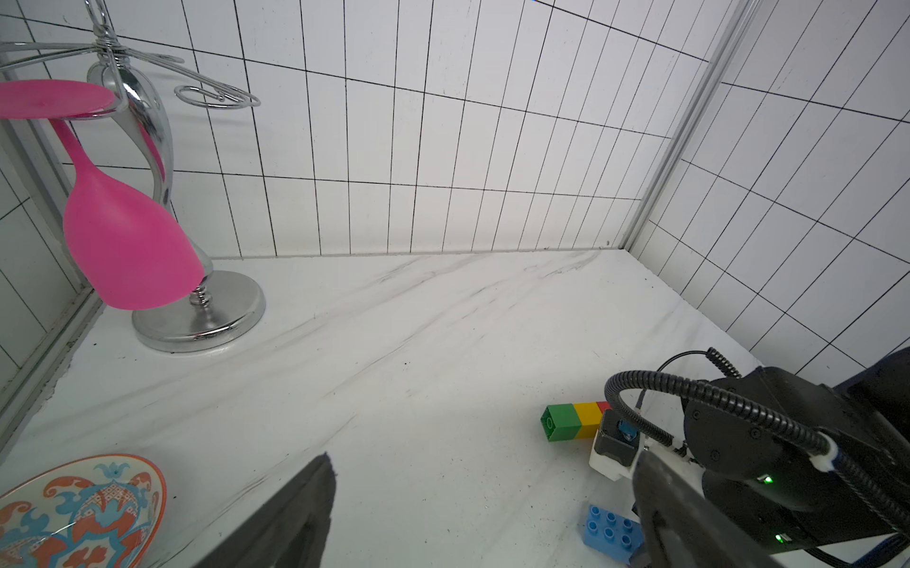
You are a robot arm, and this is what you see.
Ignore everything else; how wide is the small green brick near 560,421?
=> 4.9 cm
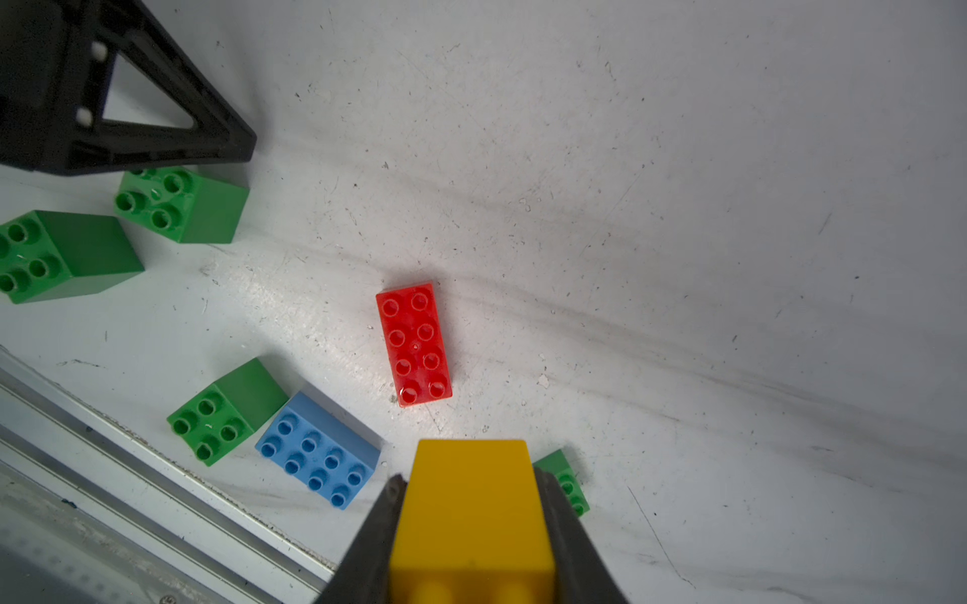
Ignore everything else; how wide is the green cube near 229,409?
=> 3.1 cm
